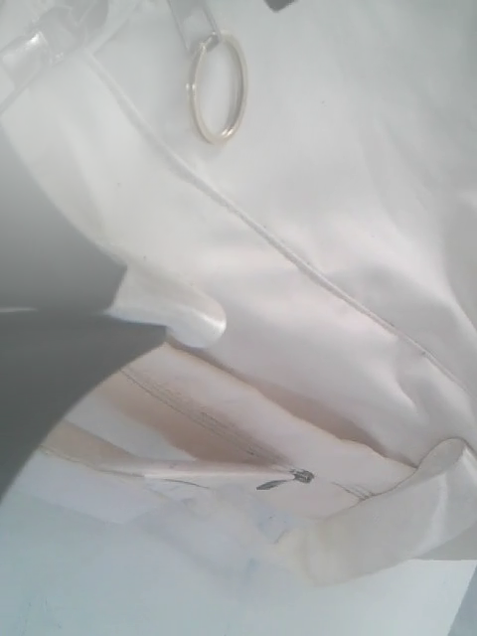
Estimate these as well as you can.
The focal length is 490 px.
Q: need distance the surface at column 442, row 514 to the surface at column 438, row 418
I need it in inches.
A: 2.2 inches.
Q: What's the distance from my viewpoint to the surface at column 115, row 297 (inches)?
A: 3.6 inches.
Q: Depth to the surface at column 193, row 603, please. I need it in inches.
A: 13.6 inches.
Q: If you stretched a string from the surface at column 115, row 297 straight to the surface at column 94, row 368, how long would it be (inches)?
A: 0.5 inches.
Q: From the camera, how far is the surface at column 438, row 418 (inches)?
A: 11.2 inches.
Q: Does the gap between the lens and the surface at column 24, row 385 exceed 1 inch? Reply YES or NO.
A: YES.
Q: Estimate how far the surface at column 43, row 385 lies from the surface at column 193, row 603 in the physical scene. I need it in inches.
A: 13.2 inches.
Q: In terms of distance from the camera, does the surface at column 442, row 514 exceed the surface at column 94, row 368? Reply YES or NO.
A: YES.
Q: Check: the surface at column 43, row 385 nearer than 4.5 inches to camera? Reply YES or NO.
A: YES.
